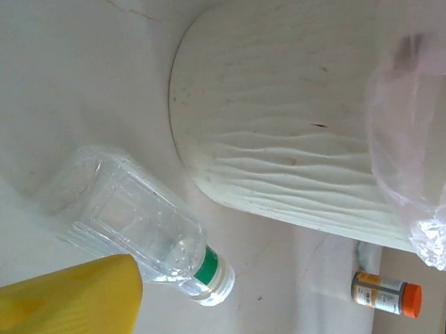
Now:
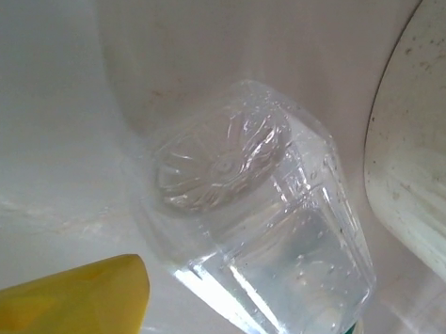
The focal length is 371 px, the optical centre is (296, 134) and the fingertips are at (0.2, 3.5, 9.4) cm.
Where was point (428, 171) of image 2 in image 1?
[209, 155]
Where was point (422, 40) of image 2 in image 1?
[178, 91]
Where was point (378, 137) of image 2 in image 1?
[184, 151]
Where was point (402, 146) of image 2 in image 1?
[193, 148]
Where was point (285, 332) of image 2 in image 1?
[151, 258]
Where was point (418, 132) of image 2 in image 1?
[196, 138]
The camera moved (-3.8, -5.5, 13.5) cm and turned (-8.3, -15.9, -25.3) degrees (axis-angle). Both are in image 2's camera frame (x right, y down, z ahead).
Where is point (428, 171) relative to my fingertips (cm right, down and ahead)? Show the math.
Same point in image 1: (209, 155)
Lens distortion: small
With the camera's turn undone = (209, 155) rotated by (8.3, 15.9, 25.3) degrees = (321, 86)
Shift in x = 321 - 428 = -107 px
Pixels from centre = 321 - 296 = 25 px
Depth = (focal length × move right - pixels from centre × move ahead) / shift = (371 × (-3.8) - 25 × 13.5) / (-107) = (-1409.8 - 337.5) / (-107) = -1747.3 / (-107) = 16.3 cm
Right of the camera = (x - centre x) × depth / focal length = (428 - 296) × 16.3 / 371 = 5.8 cm
Down from the camera = (y - centre y) × depth / focal length = (171 - 134) × 16.3 / 371 = 1.6 cm
From the fingertips = (right, down, depth) - fingertips = (5.8, 1.6, 16.3) - (0.2, 3.5, 9.4) = (5.6, -1.9, 6.9) cm
Between the fingers? no
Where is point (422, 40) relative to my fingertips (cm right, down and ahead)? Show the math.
Same point in image 1: (178, 91)
Lens distortion: small
With the camera's turn undone = (178, 91) rotated by (8.3, 15.9, 25.3) degrees = (320, 15)
Shift in x = 320 - 422 = -102 px
Pixels from centre = 320 - 296 = 24 px
Depth = (focal length × move right - pixels from centre × move ahead) / shift = (371 × (-3.8) - 24 × 13.5) / (-102) = (-1409.8 - 324) / (-102) = -1733.8 / (-102) = 17.0 cm
Right of the camera = (x - centre x) × depth / focal length = (422 - 296) × 17.0 / 371 = 5.8 cm
Down from the camera = (y - centre y) × depth / focal length = (40 - 134) × 17.0 / 371 = -4.3 cm
From the fingertips = (right, down, depth) - fingertips = (5.8, -4.3, 17.0) - (0.2, 3.5, 9.4) = (5.6, -7.8, 7.6) cm
Between the fingers? no
